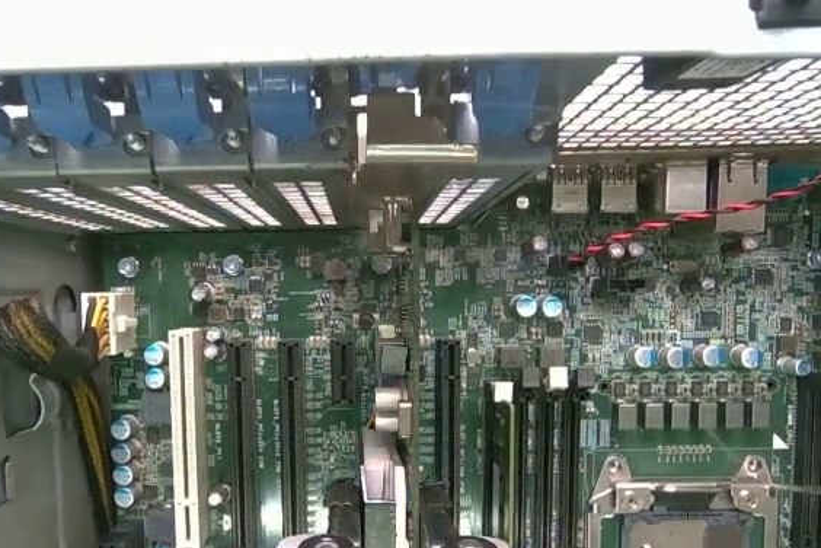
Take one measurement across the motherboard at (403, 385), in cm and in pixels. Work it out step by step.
True size ≈ 27.3 cm
Edge pixels: (111, 366), (794, 412)
Apparent size = √((794 − 111)² + (412 − 366)²) = 685 px
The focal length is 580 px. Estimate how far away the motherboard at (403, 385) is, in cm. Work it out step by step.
Depth = focal length × true size ÷ apparent size = 580 × 27.3 ÷ 685 = 23.1 cm
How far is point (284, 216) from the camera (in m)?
0.188
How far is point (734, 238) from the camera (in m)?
0.219
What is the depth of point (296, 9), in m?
0.074
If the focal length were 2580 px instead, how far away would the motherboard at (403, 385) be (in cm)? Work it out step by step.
Depth = focal length × true size ÷ apparent size = 2580 × 27.3 ÷ 685 = 102.8 cm
